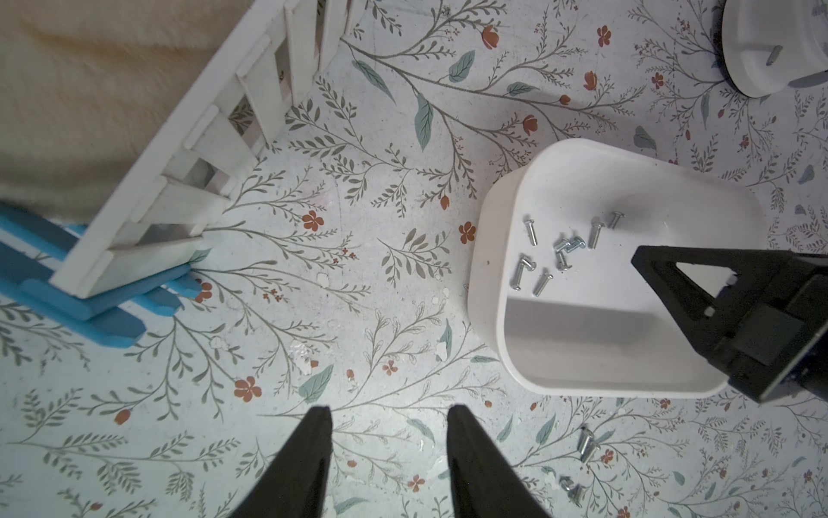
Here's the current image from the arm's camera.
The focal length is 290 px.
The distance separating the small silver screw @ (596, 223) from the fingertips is 11 in.
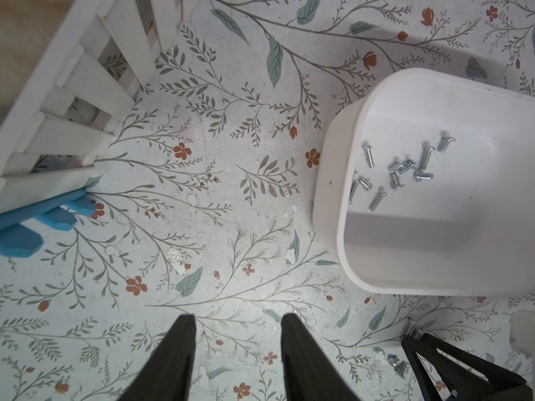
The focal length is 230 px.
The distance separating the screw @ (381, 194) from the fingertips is 8 in.
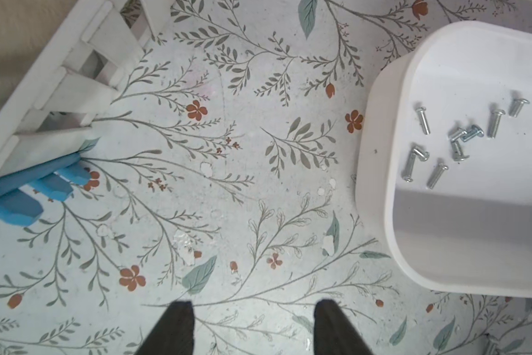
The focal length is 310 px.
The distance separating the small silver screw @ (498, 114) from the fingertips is 11 in.
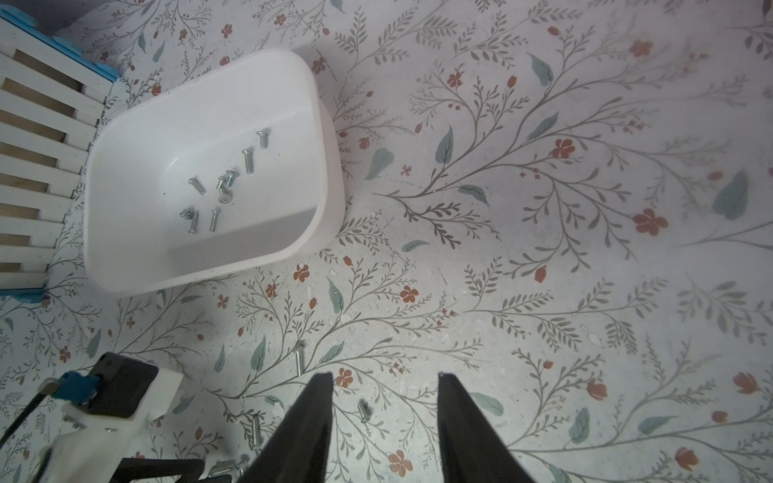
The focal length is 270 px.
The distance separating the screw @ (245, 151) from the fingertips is 11 in.
